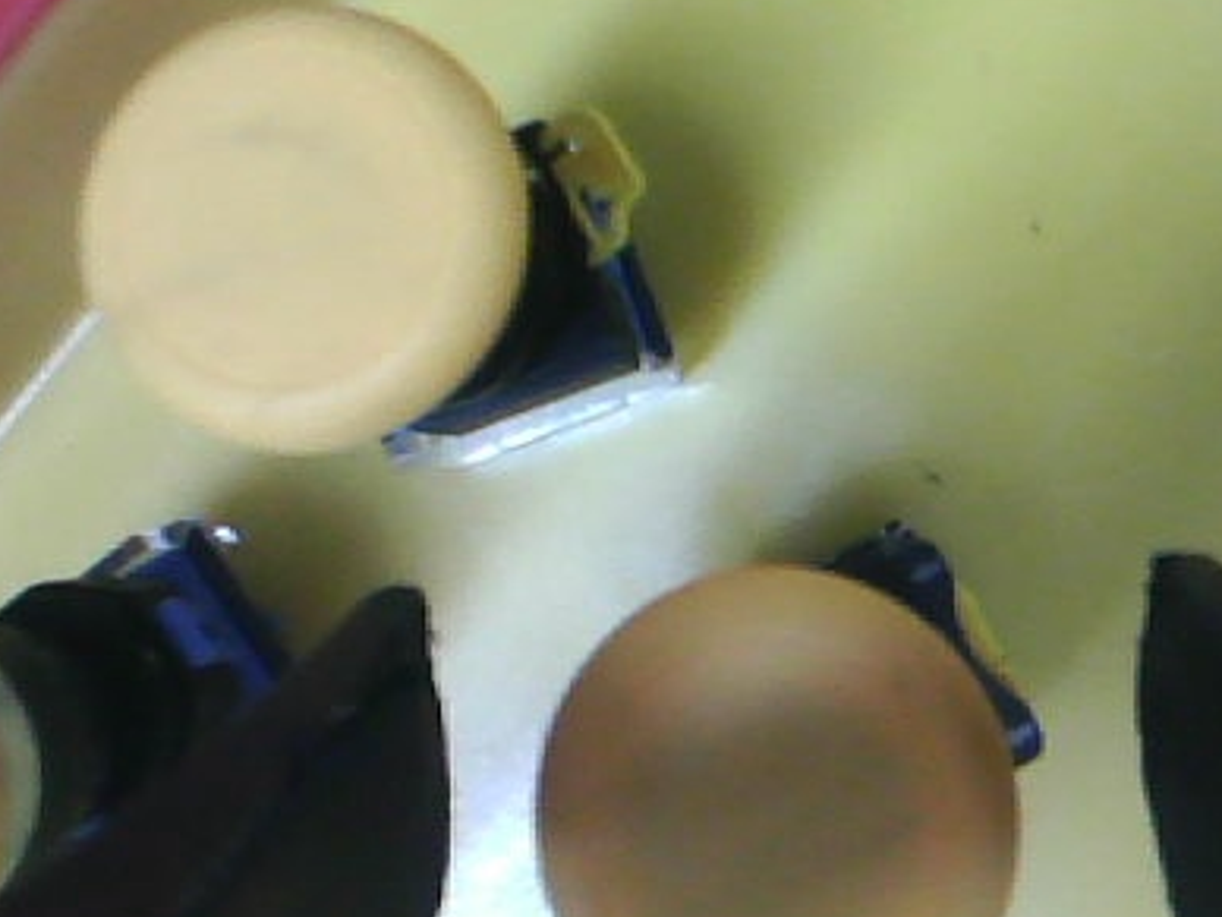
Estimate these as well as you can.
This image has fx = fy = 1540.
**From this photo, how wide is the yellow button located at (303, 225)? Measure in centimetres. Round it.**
About 4 centimeters.

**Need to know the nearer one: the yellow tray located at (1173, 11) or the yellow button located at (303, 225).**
The yellow button.

